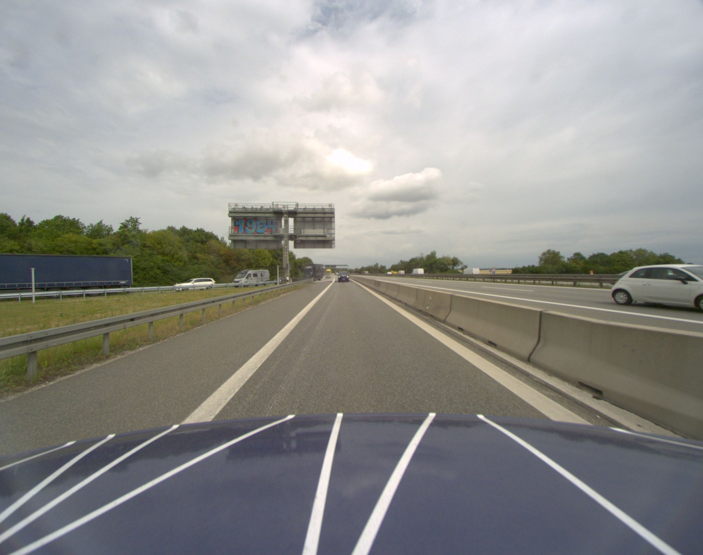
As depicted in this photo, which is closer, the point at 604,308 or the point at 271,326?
the point at 271,326

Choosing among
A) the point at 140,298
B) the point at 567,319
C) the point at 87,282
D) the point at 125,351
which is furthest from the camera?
the point at 87,282

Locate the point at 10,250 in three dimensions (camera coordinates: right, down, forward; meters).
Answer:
(-36.44, -2.84, 27.46)

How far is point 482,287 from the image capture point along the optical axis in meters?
24.8

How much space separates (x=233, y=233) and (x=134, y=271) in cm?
1301

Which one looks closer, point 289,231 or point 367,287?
point 367,287

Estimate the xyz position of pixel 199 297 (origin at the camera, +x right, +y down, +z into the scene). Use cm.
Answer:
(-1269, 168, 2210)

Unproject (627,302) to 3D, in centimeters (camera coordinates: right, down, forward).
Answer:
(1007, 92, 1050)

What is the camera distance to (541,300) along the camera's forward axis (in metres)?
14.0

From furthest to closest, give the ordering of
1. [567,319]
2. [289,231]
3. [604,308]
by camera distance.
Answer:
[289,231] → [604,308] → [567,319]

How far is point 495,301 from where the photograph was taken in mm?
14304

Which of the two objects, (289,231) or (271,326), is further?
(289,231)

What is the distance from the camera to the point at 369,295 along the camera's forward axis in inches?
740

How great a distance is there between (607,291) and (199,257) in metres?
47.5

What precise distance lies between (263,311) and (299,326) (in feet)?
15.2

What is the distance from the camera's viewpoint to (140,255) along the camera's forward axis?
35.6 metres

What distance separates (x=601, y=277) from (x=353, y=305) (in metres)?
10.4

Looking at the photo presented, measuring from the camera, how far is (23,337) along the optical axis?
29.0 ft

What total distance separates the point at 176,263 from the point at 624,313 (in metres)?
44.7

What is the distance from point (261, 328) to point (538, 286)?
77.0 feet

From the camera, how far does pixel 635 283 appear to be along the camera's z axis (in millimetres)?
10488

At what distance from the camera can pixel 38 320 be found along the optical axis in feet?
38.4

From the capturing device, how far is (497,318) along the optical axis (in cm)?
552
